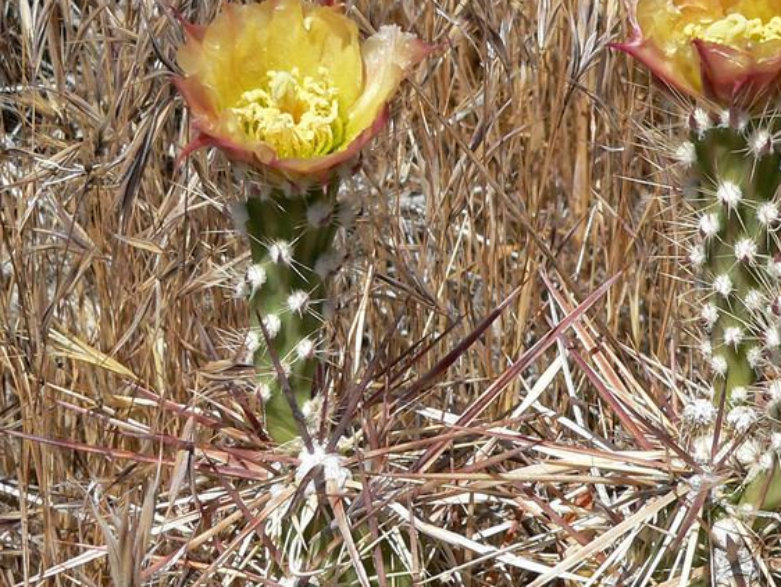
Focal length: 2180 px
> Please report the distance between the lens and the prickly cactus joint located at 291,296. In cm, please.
41.8 centimeters
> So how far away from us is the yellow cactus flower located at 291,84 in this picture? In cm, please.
41.9 centimeters
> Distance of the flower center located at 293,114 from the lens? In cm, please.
42.0 centimeters
